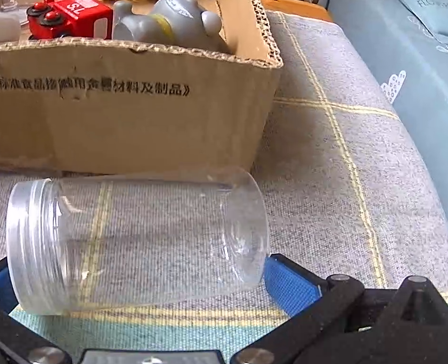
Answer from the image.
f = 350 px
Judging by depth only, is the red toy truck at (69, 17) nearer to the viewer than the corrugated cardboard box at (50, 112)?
No
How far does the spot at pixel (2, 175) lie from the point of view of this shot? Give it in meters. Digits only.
0.167
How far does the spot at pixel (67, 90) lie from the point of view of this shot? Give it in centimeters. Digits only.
13.1
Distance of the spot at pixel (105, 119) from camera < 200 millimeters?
Yes
